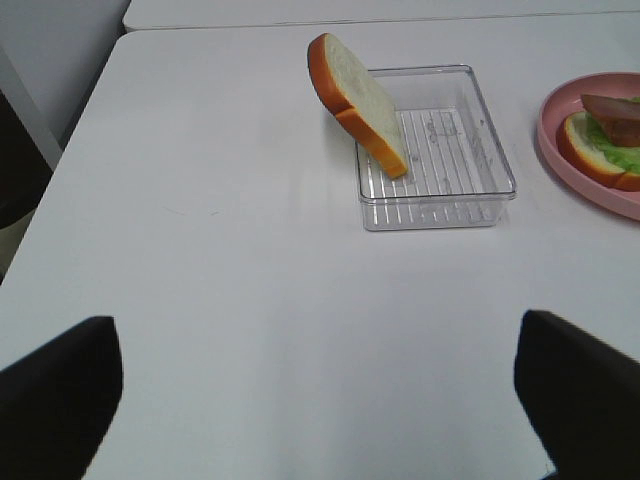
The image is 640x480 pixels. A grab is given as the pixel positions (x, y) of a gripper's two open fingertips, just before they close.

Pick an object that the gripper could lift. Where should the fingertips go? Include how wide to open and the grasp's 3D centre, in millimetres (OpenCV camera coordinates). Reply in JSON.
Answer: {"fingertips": [[302, 70], [397, 64]], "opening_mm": 90, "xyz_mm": [30, -142, 467]}

